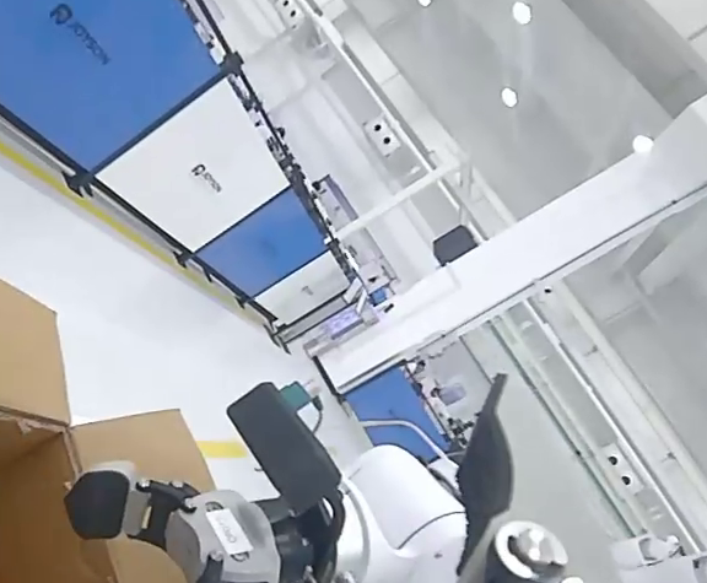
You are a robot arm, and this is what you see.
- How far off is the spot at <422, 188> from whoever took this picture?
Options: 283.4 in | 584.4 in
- 283.4 in
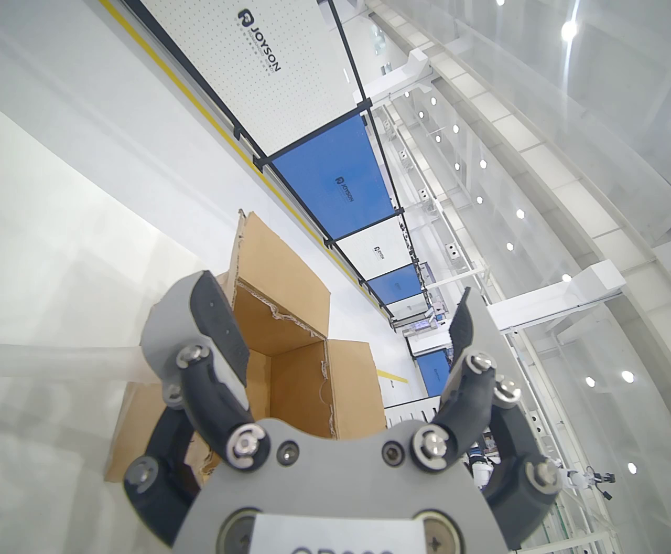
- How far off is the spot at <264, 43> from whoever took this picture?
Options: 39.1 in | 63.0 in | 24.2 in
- 63.0 in
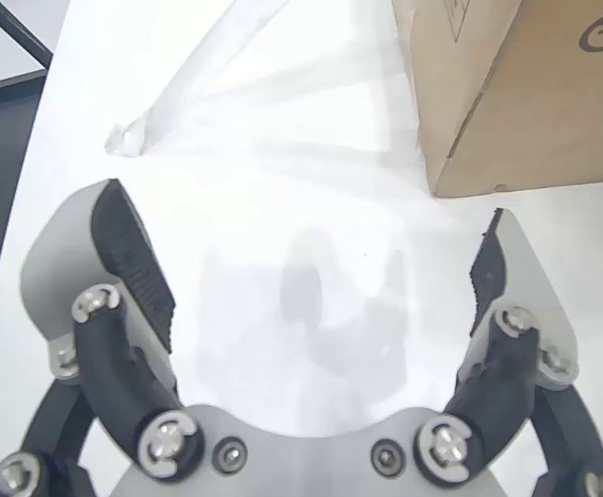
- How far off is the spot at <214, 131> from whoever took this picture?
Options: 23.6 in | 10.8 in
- 10.8 in
